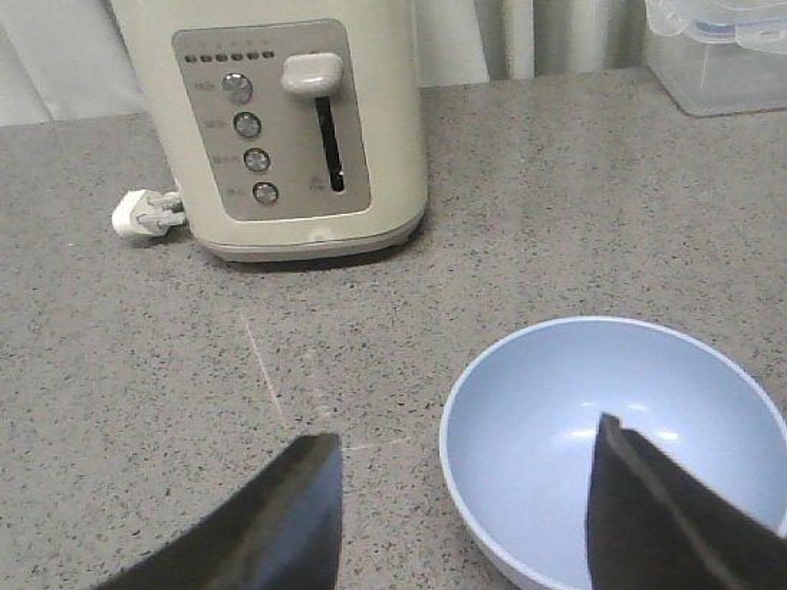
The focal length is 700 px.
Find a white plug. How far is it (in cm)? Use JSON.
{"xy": [145, 214], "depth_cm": 45.7}
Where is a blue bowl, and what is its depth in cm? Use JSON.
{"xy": [524, 408], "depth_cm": 32.5}
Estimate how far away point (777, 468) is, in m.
0.264
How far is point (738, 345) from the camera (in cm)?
38.1
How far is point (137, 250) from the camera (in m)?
0.469
